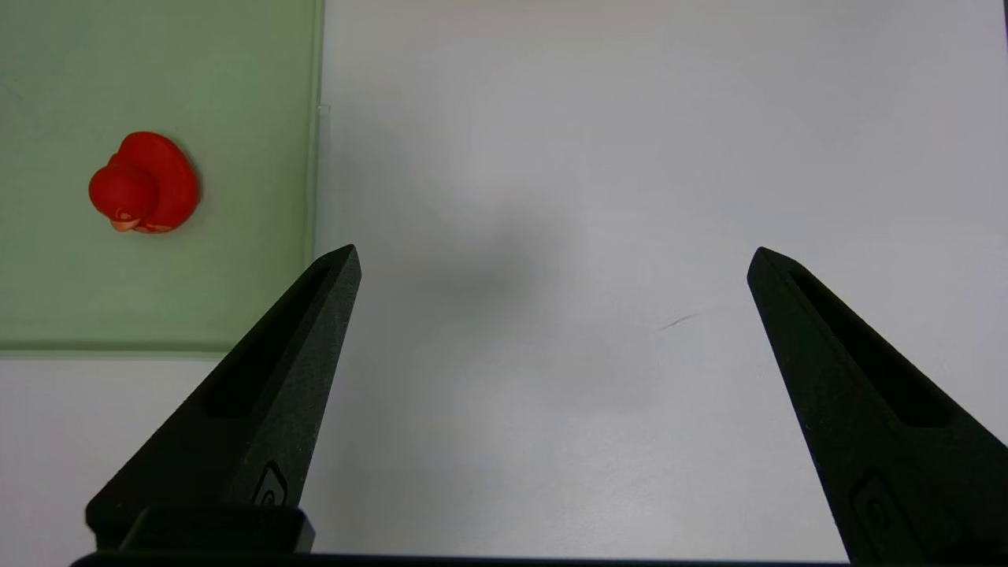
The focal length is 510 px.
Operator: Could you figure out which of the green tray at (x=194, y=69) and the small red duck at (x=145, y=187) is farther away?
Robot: green tray
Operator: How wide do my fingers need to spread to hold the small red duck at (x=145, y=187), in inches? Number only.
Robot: 1.9
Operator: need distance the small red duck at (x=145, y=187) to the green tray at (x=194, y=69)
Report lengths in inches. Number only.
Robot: 3.3
